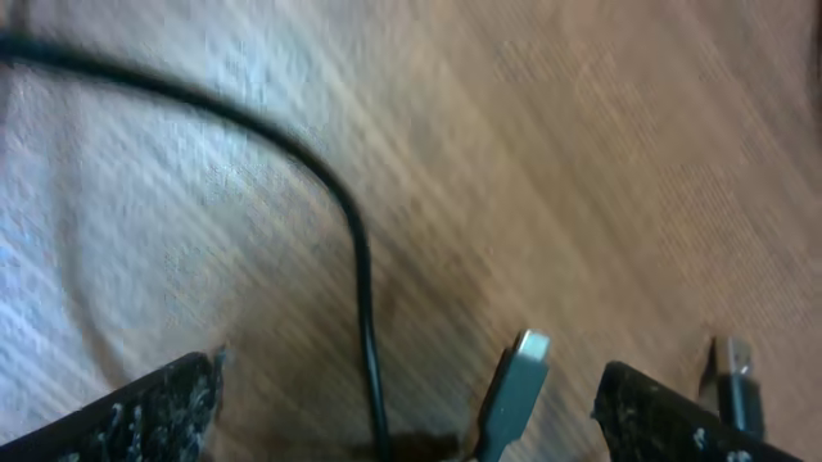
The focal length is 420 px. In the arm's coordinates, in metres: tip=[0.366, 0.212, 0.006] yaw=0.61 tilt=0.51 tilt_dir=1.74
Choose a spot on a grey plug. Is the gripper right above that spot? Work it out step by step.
Grey plug: at (522, 372)
Going straight down, the gripper lands at: (390, 353)
Offset right in the picture ≈ 0.038 m
Offset up in the picture ≈ -0.007 m
Picture right, in the arm's axes = (cos(yaw), sin(yaw)) = (cos(0.61), sin(0.61)) = (0.820, 0.573)
Picture up, in the arm's axes = (-sin(yaw), cos(yaw)) = (-0.573, 0.820)
Move = offset right × picture right + offset up × picture up = 0.038 × (0.820, 0.573) + (-0.007) × (-0.573, 0.820) = (0.035, 0.016) m
Goal = tip + move = (0.366, 0.212) + (0.035, 0.016) = (0.401, 0.228) m
Distance to move = √(0.035² + 0.016²) = 0.038 m
Lined up (within 0.02 m)? 0.038 ≥ 0.02, so no
